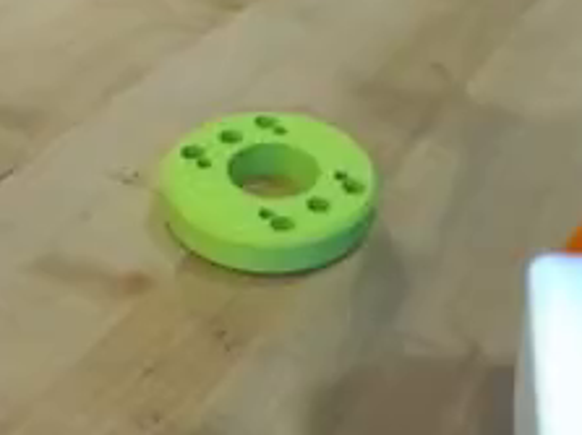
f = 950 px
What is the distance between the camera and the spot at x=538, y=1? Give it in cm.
roughly 59.2 cm
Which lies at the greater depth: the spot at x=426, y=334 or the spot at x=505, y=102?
the spot at x=505, y=102
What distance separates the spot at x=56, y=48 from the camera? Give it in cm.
roughly 51.3 cm
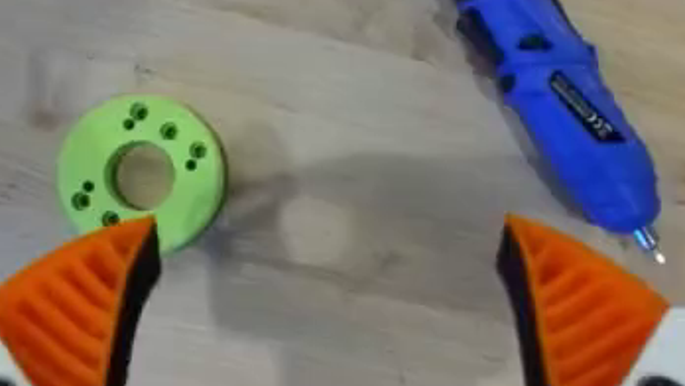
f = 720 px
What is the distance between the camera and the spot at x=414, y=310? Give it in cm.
roughly 42.3 cm
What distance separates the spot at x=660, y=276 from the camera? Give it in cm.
roughly 43.8 cm
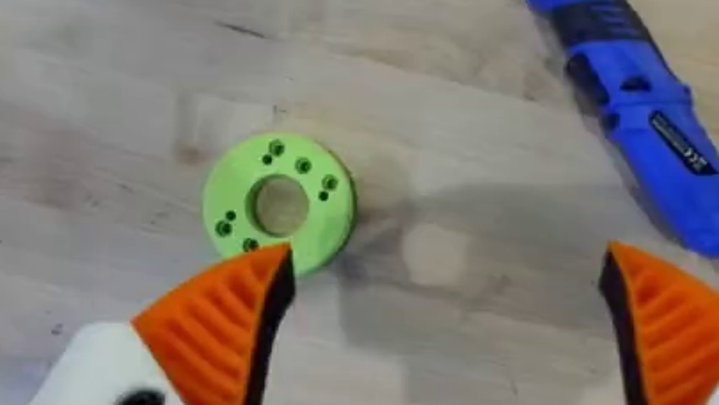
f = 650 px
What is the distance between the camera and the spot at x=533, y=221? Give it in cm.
roughly 41.0 cm
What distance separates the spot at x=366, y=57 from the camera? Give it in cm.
roughly 42.0 cm
